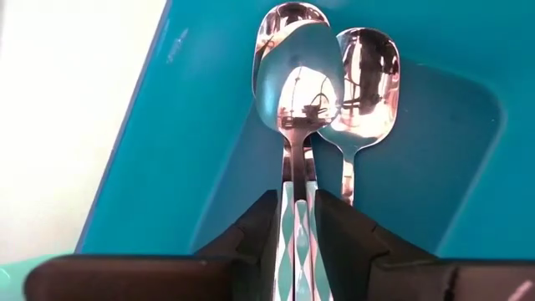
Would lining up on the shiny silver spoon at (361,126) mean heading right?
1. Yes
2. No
1
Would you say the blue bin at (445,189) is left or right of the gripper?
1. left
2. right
2
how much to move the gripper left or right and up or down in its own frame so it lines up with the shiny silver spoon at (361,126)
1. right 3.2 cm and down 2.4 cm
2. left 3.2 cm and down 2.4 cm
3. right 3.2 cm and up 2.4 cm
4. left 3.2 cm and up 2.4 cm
3
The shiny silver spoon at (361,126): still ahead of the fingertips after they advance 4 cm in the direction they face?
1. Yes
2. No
2
